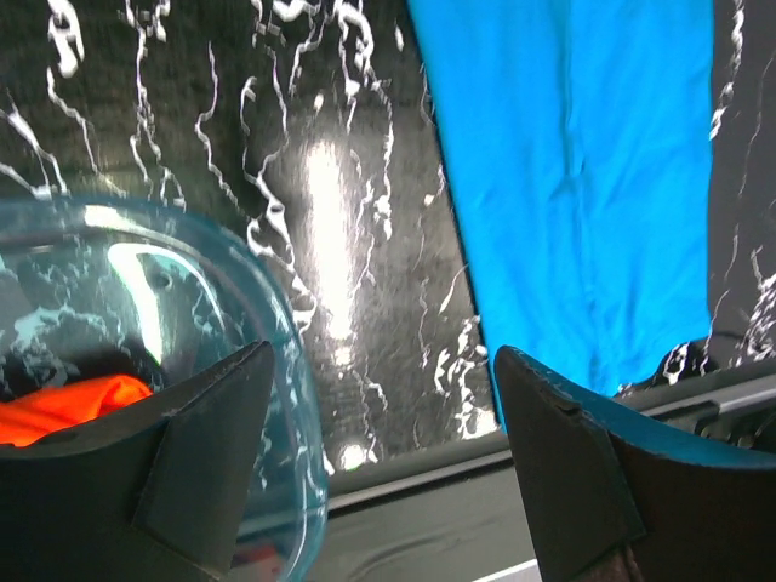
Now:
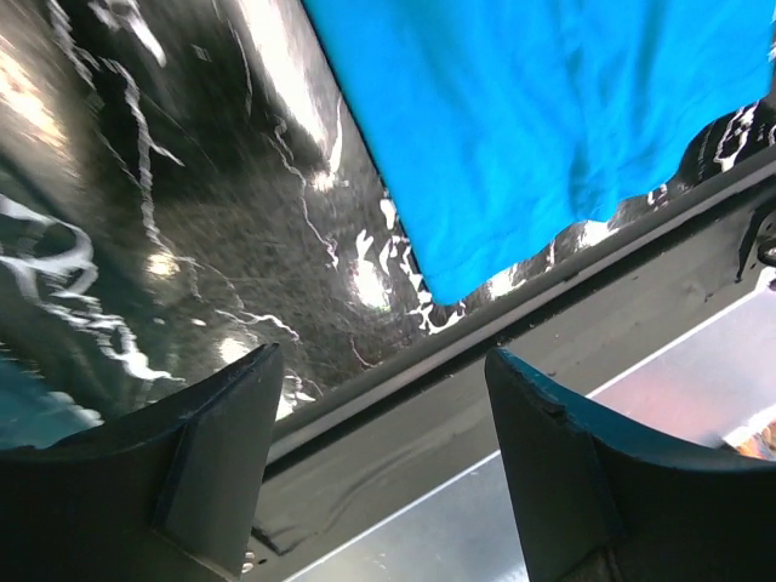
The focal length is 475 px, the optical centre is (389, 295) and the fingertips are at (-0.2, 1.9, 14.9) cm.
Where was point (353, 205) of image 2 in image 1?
[445, 331]
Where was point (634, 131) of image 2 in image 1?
[627, 345]
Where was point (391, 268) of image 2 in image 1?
[452, 379]
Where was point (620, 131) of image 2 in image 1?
[618, 344]
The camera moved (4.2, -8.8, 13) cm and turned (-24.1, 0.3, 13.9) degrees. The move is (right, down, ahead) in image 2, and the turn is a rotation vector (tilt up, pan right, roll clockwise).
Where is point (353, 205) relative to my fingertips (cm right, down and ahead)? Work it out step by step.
Same point in image 1: (445, 331)
Lens distortion: small
Corrected for the turn = (445, 331) rotated by (24.1, -0.3, -13.9) degrees = (428, 111)
Parallax in y = 111 − 205 = -94 px
Pixels from centre = 111 − 295 = -184 px
Depth = (focal length × move down − pixels from centre × move ahead) ÷ parallax = (475 × (-8.8) − (-184) × 13) ÷ (-94) = (-4180 − (-2392)) ÷ (-94) = -1788 ÷ (-94) = 19.0 cm
Right of the camera = (x − centre x) × depth ÷ focal length = (353 − 389) × 19.0 ÷ 475 = -1.4 cm
Down from the camera = (y − centre y) × depth ÷ focal length = (205 − 295) × 19.0 ÷ 475 = -3.6 cm
Offset = (right, down, depth) − fingertips = (-1.4, -3.6, 19.0) − (-0.2, 1.9, 14.9) = (-1.2, -5.5, 4.1) cm
Between the fingers? no
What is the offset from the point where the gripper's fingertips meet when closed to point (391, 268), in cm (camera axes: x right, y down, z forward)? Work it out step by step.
Same point in image 1: (452, 379)
Lens distortion: small
Corrected for the turn = (452, 379) rotated by (24.1, -0.3, -13.9) degrees = (445, 160)
Parallax in y = 160 − 268 = -108 px
Pixels from centre = 160 − 295 = -135 px
Depth = (focal length × move down − pixels from centre × move ahead) ÷ parallax = (475 × (-8.8) − (-135) × 13) ÷ (-108) = (-4180 − (-1755)) ÷ (-108) = -2425 ÷ (-108) = 22.5 cm
Right of the camera = (x − centre x) × depth ÷ focal length = (391 − 389) × 22.5 ÷ 475 = 0.1 cm
Down from the camera = (y − centre y) × depth ÷ focal length = (268 − 295) × 22.5 ÷ 475 = -1.3 cm
Offset = (right, down, depth) − fingertips = (0.1, -1.3, 22.5) − (-0.2, 1.9, 14.9) = (0.3, -3.2, 7.6) cm
Between the fingers? no
